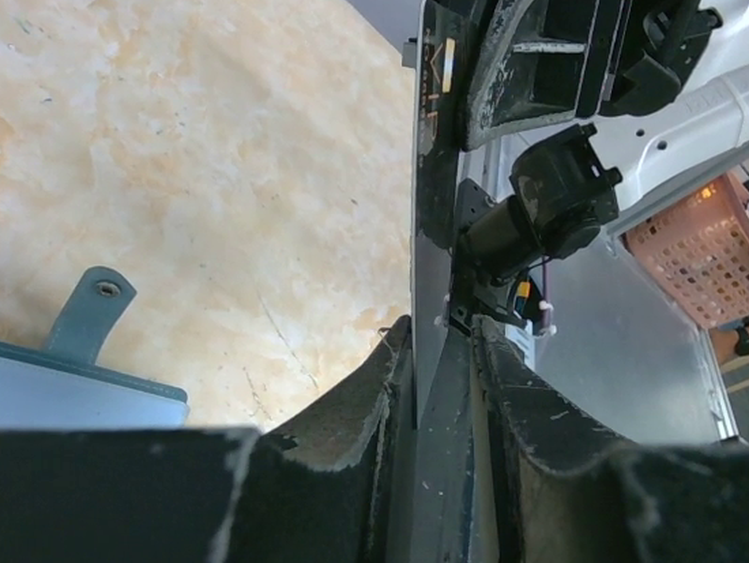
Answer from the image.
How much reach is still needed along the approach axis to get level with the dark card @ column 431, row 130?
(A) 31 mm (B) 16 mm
A
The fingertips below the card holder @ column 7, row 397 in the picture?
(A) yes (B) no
B
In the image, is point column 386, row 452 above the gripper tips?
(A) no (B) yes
A
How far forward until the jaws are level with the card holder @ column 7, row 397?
16 mm
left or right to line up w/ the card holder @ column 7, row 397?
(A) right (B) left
B
